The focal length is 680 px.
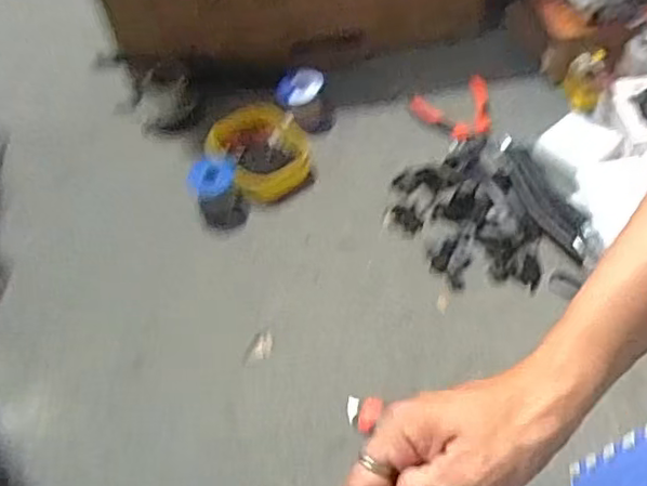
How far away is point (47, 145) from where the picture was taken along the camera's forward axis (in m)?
1.028

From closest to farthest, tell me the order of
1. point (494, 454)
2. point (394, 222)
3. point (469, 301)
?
point (494, 454)
point (469, 301)
point (394, 222)

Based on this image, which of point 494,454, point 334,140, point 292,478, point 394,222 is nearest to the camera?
point 494,454

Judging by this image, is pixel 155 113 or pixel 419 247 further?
pixel 155 113

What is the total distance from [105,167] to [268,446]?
1.775 feet

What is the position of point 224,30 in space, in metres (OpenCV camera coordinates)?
(-0.153, -0.327, 1.071)

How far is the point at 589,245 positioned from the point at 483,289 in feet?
0.491

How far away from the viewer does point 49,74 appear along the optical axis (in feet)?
3.527

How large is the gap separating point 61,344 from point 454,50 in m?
0.781

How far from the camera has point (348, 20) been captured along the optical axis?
1.117 metres

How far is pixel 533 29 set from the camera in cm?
113.1

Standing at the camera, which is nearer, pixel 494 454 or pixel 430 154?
pixel 494 454

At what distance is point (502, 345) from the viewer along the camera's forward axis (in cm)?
80.7

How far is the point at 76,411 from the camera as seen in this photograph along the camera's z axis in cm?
79.3

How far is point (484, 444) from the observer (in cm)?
33.1

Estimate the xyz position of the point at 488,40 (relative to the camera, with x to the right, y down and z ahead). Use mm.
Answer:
(278, -339, 1156)

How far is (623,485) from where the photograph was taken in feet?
1.932

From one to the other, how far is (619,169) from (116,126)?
29.20 inches

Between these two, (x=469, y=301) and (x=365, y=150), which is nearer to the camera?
(x=469, y=301)

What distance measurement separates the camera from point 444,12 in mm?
1203

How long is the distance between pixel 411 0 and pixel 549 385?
3.070ft

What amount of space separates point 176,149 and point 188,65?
13.4cm

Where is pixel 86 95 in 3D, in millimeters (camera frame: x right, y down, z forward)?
(-366, -227, 1068)
